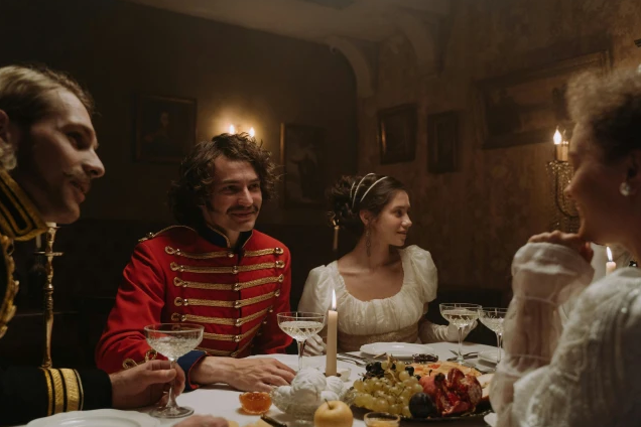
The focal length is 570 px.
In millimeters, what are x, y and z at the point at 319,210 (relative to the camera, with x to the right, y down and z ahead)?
(-9, -30, 6997)

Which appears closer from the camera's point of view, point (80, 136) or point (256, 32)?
point (80, 136)

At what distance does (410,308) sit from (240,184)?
3.83 ft

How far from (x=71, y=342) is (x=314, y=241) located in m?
3.04

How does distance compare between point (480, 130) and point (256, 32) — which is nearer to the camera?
point (480, 130)

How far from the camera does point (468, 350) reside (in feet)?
7.89

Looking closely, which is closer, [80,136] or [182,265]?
[80,136]

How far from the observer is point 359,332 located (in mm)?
3018

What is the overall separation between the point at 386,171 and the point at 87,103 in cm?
537

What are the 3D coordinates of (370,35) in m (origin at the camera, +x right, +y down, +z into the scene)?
(0.58, -2.07, 6.70)

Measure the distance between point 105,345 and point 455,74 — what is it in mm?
4579

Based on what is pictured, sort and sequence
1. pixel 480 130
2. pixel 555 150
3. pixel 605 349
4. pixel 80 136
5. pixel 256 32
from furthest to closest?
pixel 256 32 → pixel 480 130 → pixel 555 150 → pixel 80 136 → pixel 605 349

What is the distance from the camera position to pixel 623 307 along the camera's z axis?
907 mm

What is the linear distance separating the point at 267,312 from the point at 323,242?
3998 millimetres

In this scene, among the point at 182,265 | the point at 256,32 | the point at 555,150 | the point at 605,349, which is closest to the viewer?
the point at 605,349

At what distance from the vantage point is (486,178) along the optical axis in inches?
213

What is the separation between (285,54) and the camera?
22.7 ft

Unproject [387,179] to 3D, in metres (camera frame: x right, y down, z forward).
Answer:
(0.41, -0.21, 3.55)

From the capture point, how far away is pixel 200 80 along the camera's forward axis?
6.36 m

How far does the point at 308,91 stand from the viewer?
276 inches

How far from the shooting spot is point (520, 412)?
1.01 m

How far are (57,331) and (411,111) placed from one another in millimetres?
4075

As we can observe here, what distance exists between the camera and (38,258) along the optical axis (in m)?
4.83
